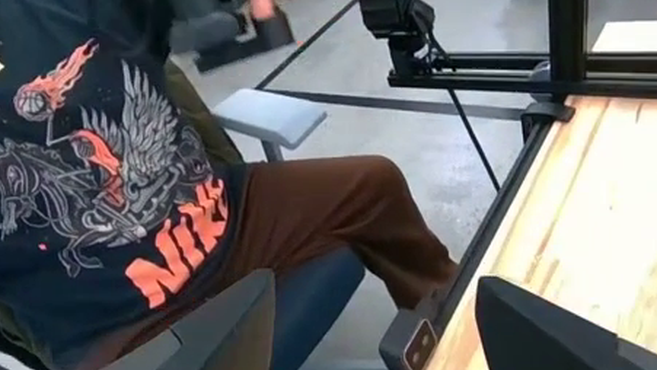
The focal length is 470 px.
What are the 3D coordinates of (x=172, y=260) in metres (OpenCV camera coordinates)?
(-0.223, 0.108, 0.675)

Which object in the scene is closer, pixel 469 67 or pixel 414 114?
pixel 469 67

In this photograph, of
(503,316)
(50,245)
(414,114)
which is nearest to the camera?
(503,316)

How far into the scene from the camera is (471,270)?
1.594 feet

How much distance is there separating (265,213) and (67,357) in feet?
1.227

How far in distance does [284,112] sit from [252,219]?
196 mm

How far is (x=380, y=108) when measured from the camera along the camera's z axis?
7.301ft

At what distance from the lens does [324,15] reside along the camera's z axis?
342.8 cm

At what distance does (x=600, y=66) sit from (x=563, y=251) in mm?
314

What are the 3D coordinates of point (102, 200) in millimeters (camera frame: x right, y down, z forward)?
(-289, 20, 607)

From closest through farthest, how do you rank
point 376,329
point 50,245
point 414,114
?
point 50,245 → point 376,329 → point 414,114

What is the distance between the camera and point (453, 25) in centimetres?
258.4

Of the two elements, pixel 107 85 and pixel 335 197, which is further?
pixel 335 197

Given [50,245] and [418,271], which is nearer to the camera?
[50,245]

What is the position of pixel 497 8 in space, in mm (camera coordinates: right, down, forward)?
(902, -941, 2557)

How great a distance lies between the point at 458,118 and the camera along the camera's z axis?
195.3 cm

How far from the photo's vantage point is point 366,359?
117.0 cm

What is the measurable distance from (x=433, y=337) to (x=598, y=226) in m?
0.210

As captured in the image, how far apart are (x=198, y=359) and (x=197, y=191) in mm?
670

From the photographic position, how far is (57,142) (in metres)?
0.569

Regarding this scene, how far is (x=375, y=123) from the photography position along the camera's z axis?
2161 mm

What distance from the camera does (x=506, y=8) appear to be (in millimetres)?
2517

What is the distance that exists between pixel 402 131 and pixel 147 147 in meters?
1.498
